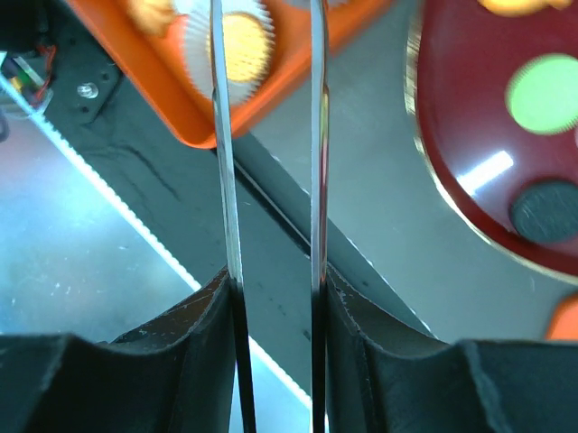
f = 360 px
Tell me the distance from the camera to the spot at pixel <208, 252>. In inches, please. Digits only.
13.8
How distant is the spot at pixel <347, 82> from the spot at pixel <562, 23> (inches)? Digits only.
5.2
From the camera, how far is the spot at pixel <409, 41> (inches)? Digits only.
9.4
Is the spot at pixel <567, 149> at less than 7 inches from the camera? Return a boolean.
False
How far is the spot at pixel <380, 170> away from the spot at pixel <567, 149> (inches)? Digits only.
4.8
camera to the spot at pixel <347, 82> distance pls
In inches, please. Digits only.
10.3
